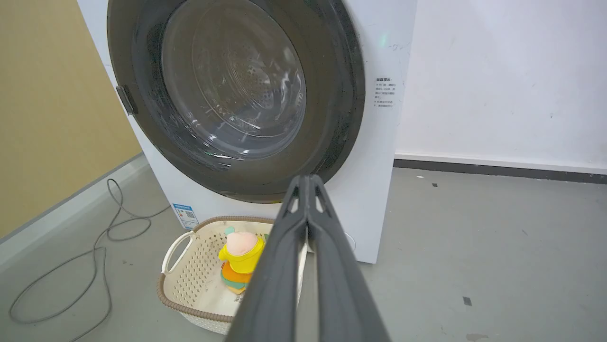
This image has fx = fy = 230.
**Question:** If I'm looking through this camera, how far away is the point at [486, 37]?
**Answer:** Around 69.1 centimetres

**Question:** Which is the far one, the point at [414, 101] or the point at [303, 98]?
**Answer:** The point at [414, 101]

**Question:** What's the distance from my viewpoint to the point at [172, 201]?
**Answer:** Around 69.6 centimetres

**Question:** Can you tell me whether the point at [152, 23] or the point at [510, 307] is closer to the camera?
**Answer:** The point at [152, 23]

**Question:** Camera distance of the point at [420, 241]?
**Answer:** Around 69.6 centimetres

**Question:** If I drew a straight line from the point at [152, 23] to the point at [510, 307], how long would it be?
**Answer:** Around 95.7 centimetres

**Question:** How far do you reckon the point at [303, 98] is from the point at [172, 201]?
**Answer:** Around 52.8 centimetres

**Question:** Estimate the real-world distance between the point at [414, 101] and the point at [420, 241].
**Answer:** Around 48.9 centimetres

